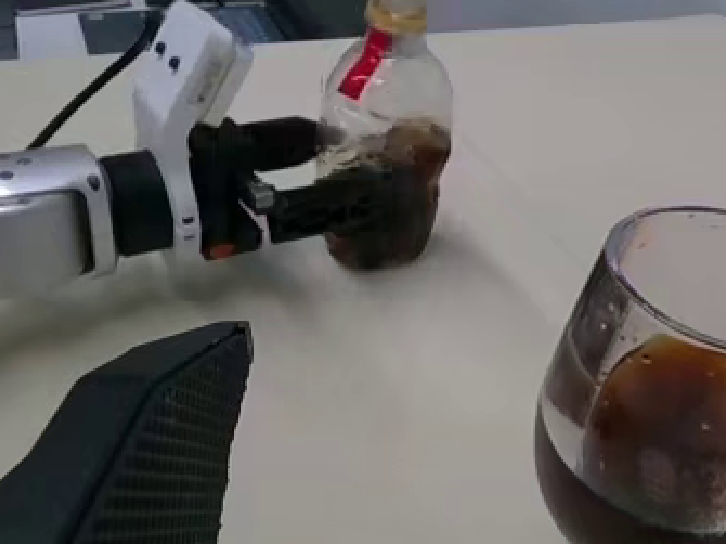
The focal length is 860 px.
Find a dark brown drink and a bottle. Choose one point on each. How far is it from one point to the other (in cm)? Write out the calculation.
Dark brown drink: pixel (415, 148), depth ~ 43.3 cm
Bottle: pixel (386, 98), depth ~ 42.0 cm
Gap in the image plane ~ 2.6 cm
Depth gap = 43.3 - 42.0 = 1.3 cm
Distance = sqrt(gap in the image plane**2 + depth gap**2) = sqrt(2.6**2 + 1.3**2) = 2.9 cm
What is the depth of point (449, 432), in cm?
37.5
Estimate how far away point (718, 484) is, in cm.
18.8
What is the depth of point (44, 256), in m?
0.370
